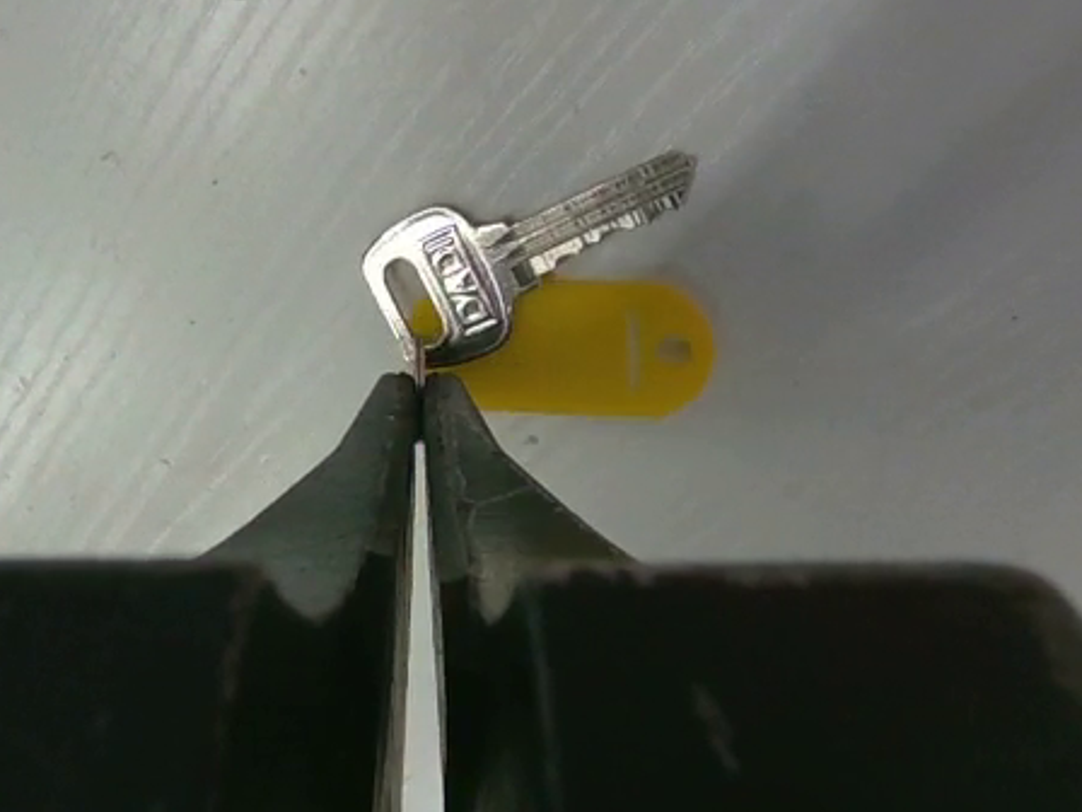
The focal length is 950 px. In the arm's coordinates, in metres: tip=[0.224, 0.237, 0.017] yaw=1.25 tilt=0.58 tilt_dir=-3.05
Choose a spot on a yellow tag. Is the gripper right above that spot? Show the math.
Yellow tag: at (595, 346)
Where the gripper would land: (434, 366)
Gap right in the picture: about 0.027 m
Gap up in the picture: about 0.007 m
Picture right, in the arm's axes = (cos(yaw), sin(yaw)) = (cos(1.25), sin(1.25)) = (0.315, 0.949)
Picture up, in the arm's axes = (-sin(yaw), cos(yaw)) = (-0.949, 0.315)
Move = gap right * picture right + gap up * picture up = 0.027 * (0.315, 0.949) + 0.007 * (-0.949, 0.315) = (0.002, 0.028) m
Goal = tip + move = (0.224, 0.237) + (0.002, 0.028) = (0.226, 0.265) m
Length of the move = sqrt(0.002^2 + 0.028^2) = 0.028 m
Lined up (within 0.02 m)? 0.028 >= 0.02, so no
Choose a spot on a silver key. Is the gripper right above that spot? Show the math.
Silver key: at (472, 269)
Where the gripper would land: (434, 366)
Gap right in the picture: about 0.007 m
Gap up in the picture: about 0.018 m
Picture right, in the arm's axes = (cos(yaw), sin(yaw)) = (cos(1.25), sin(1.25)) = (0.315, 0.949)
Picture up, in the arm's axes = (-sin(yaw), cos(yaw)) = (-0.949, 0.315)
Move = gap right * picture right + gap up * picture up = 0.007 * (0.315, 0.949) + 0.018 * (-0.949, 0.315) = (-0.015, 0.012) m
Goal = tip + move = (0.224, 0.237) + (-0.015, 0.012) = (0.209, 0.249) m
Length of the move = sqrt((-0.015)^2 + 0.012^2) = 0.019 m
Lined up (within 0.02 m)? 0.019 < 0.02, so yes
